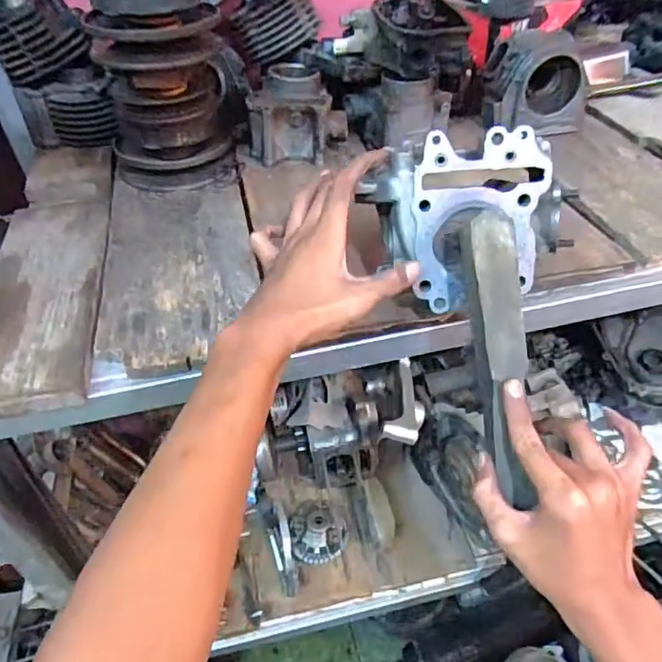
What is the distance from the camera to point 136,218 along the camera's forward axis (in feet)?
2.07

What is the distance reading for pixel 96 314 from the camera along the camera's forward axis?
50.6 centimetres

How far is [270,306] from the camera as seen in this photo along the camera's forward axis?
15.57 inches

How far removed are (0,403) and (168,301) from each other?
0.516 ft

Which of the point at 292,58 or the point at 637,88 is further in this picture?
the point at 637,88

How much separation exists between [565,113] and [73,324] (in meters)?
0.66

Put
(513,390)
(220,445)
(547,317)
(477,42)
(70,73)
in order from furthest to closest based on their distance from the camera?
(477,42) → (70,73) → (547,317) → (513,390) → (220,445)

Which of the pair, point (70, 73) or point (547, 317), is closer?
point (547, 317)

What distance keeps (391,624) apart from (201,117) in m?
1.10

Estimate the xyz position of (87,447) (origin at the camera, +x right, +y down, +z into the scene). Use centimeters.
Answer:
(-39.7, 18.9, 93.1)

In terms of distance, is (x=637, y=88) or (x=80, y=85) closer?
(x=80, y=85)

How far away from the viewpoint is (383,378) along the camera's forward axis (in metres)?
1.06

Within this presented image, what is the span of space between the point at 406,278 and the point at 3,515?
0.44m

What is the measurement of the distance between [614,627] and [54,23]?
807 mm

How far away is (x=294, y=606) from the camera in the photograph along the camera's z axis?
88.9 centimetres

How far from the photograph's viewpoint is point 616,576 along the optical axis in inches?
14.47

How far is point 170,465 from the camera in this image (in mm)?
334

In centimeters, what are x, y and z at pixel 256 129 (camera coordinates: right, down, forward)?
(-8.9, -24.1, 68.5)

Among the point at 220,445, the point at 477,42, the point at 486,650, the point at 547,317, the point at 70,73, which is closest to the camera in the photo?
the point at 220,445

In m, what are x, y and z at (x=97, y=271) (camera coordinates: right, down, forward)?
(-0.225, -0.057, 0.551)

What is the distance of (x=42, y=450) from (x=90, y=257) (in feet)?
0.99

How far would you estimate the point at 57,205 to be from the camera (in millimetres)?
635

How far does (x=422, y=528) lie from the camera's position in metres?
1.02
